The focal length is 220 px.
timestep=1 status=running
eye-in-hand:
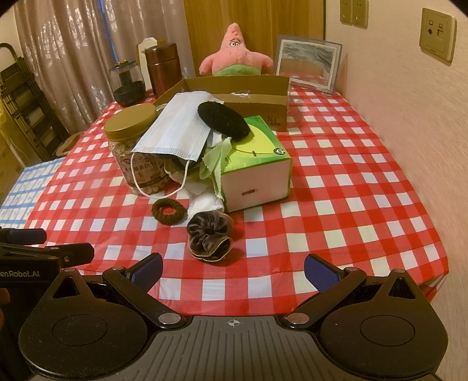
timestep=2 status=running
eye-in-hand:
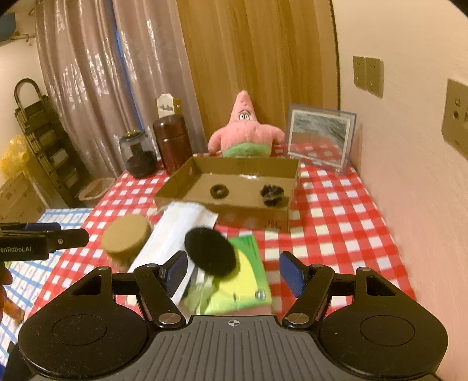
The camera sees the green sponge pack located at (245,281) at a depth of 27.7cm.
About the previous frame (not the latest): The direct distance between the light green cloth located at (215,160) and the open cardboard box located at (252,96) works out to 41.3cm.
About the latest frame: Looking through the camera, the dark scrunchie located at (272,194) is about 49.5cm away.
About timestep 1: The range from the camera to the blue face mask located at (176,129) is 27.3cm.
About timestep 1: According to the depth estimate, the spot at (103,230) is 32.1cm from the camera.
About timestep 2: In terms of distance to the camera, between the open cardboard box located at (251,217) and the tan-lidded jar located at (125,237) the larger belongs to the open cardboard box.
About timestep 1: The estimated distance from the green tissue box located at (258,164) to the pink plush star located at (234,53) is 51.0cm.
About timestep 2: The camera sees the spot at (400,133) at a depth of 31.5cm.
